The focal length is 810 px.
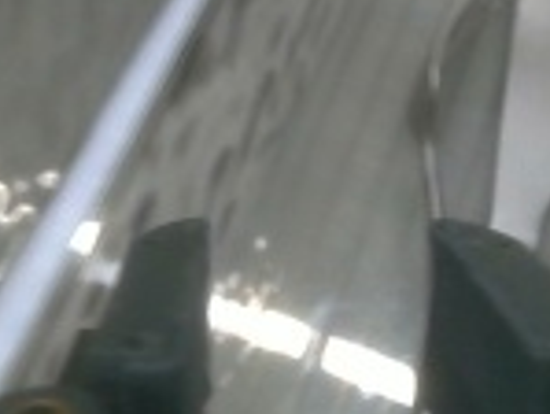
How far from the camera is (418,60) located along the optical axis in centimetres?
22.1

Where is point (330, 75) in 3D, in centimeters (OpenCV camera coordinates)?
(1.5, -3.6, 22.2)

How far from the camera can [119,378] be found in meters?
0.07

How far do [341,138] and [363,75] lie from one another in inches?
0.79

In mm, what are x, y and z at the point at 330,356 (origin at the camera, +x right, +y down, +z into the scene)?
(13, 36, 191)

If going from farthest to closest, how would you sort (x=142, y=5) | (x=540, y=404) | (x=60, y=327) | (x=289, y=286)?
(x=142, y=5) → (x=289, y=286) → (x=60, y=327) → (x=540, y=404)

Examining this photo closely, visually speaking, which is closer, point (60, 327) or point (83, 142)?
point (60, 327)

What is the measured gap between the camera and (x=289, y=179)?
21.0 cm

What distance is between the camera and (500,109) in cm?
21.4

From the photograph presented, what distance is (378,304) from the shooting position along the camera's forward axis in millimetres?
195

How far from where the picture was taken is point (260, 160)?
20.8cm

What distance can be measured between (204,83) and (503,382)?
90mm

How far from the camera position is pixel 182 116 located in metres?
0.15

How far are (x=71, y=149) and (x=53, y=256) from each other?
0.095ft

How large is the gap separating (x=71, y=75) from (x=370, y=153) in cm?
7.9

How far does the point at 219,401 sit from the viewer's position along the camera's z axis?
187mm

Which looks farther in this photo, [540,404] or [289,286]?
[289,286]

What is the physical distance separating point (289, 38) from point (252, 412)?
0.09 metres

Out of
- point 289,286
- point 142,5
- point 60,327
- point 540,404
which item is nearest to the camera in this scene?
point 540,404

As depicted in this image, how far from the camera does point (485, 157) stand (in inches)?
8.21

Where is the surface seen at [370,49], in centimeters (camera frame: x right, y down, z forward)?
(2.6, -4.3, 22.4)

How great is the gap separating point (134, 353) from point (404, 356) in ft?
0.42
